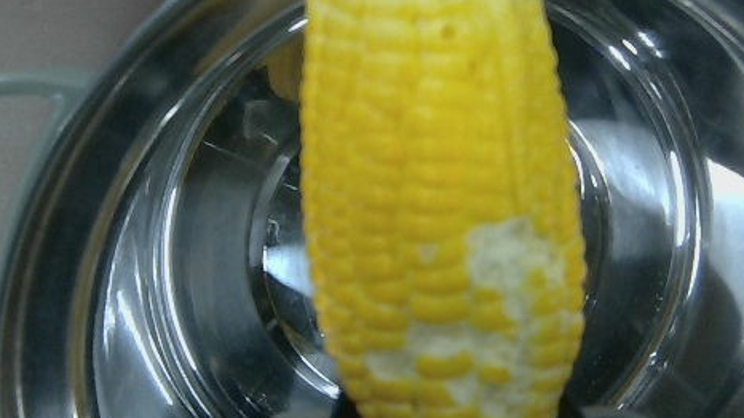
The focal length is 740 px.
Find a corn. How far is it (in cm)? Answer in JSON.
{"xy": [439, 182], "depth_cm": 10.9}
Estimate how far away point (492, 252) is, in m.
0.112
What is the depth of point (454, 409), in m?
0.116
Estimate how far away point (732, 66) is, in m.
0.208
